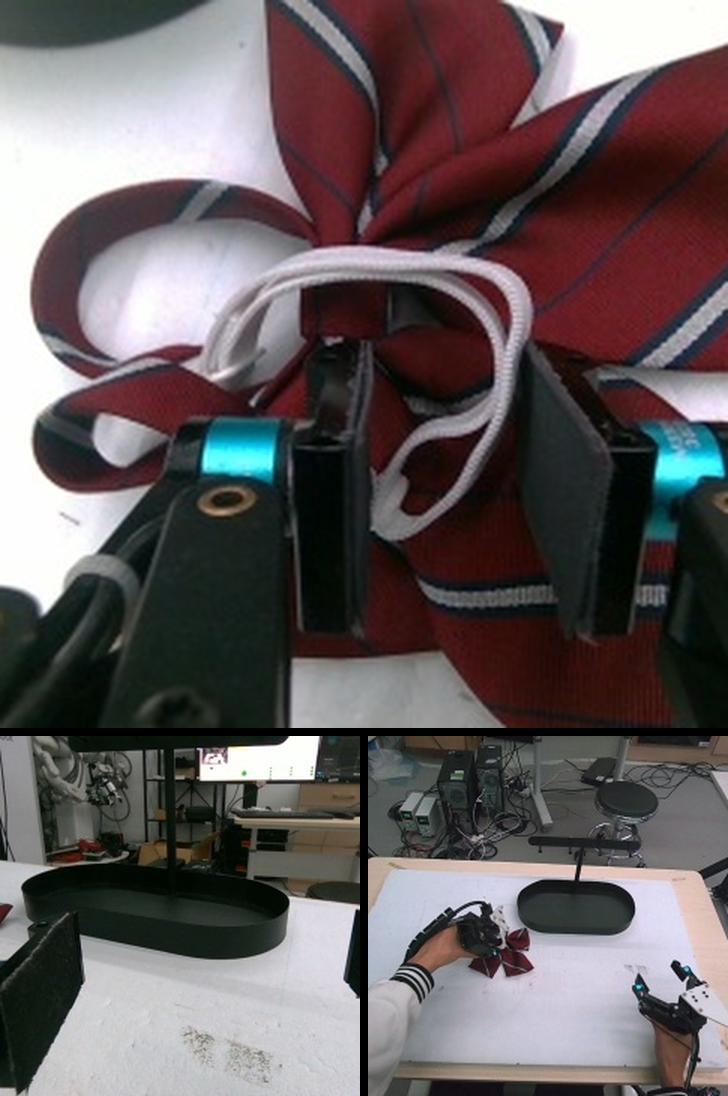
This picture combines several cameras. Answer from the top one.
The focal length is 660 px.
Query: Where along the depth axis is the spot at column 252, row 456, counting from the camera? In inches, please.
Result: About 3.0 inches.
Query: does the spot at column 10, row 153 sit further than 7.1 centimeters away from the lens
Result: Yes.
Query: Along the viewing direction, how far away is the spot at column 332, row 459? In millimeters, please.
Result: About 73 millimeters.
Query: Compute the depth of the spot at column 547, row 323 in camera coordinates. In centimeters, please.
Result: About 11.8 centimeters.
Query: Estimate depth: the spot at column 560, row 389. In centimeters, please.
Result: About 8.1 centimeters.
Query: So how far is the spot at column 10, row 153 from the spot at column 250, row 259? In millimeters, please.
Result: About 65 millimeters.
